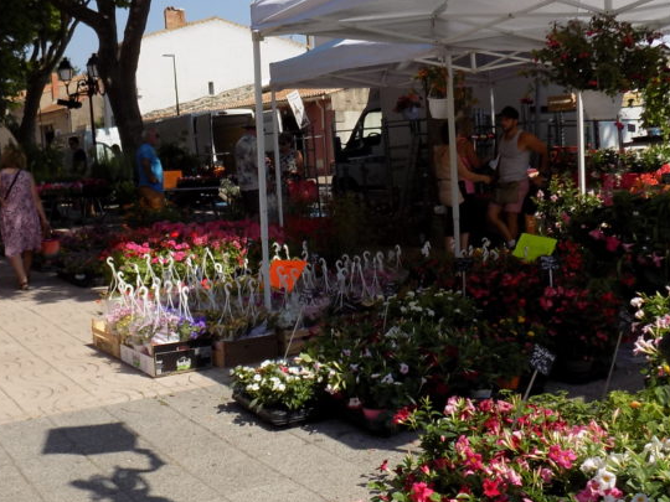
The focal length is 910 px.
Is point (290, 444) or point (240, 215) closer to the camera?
point (290, 444)

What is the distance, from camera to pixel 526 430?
381 centimetres

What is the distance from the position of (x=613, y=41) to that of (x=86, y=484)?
4.77 metres

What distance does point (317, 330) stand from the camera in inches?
272

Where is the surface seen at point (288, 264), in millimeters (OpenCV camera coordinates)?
(-369, 105, 7168)

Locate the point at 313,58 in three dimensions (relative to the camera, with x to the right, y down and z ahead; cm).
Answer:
(-30, -264, 1245)

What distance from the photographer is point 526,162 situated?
9.79 metres

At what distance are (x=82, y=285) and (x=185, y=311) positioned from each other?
4.52 metres

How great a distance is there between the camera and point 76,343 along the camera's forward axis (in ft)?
26.8

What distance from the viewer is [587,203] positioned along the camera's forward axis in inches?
290

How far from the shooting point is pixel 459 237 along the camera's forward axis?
9.31 meters

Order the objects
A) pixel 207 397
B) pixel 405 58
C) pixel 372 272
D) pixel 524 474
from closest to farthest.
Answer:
pixel 524 474
pixel 207 397
pixel 372 272
pixel 405 58

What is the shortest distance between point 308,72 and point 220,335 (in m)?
6.20

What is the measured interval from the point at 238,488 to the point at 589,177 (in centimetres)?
790

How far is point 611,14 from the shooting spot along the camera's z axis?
23.6ft

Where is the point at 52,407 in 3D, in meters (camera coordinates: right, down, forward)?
(-1.94, 1.08, 6.23)

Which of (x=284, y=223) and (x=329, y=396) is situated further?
(x=284, y=223)

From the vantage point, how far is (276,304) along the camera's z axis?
7.70 meters

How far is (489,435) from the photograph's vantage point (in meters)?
3.78

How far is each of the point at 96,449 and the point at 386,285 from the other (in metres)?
3.09

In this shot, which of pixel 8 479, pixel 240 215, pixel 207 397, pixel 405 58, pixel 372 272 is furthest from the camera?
pixel 240 215

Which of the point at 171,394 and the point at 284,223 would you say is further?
the point at 284,223

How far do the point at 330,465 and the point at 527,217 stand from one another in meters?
6.19
